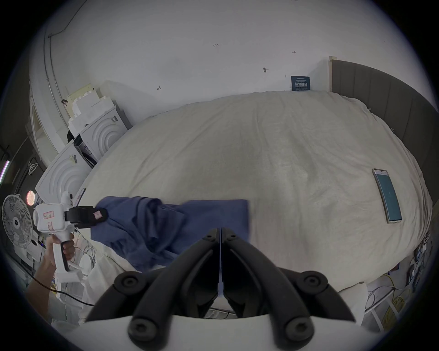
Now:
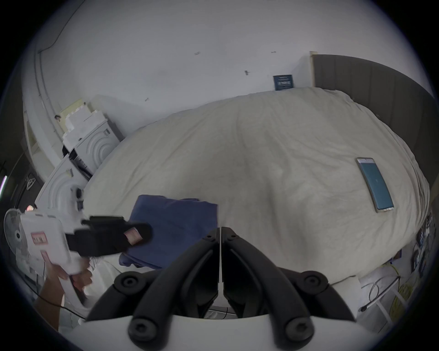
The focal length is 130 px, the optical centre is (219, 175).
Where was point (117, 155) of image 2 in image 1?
[125, 143]
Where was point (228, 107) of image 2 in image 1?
[246, 103]
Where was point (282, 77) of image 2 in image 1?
[299, 78]
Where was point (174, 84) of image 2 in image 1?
[189, 75]
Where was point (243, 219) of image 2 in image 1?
[269, 223]
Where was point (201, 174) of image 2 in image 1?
[222, 170]
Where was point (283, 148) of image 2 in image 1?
[307, 151]
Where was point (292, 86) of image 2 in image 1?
[309, 88]
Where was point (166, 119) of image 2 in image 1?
[178, 110]
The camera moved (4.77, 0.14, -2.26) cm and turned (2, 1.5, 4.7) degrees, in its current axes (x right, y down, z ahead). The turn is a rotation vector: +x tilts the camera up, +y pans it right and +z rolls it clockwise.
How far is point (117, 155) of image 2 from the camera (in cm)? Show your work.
Match in image 1: (125, 143)
Lens distortion: too large to triangulate
Estimated depth ≈ 79.7 cm
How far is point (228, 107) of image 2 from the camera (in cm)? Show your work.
Match in image 1: (246, 103)
Lens distortion: too large to triangulate
Estimated depth ≈ 70.2 cm
